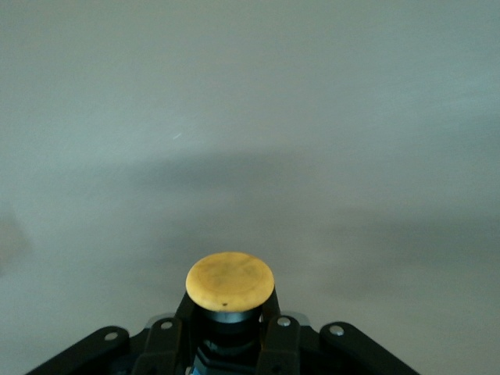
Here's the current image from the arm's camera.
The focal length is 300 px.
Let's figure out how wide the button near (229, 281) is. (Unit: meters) About 0.04 m
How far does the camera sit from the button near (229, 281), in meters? About 0.13 m
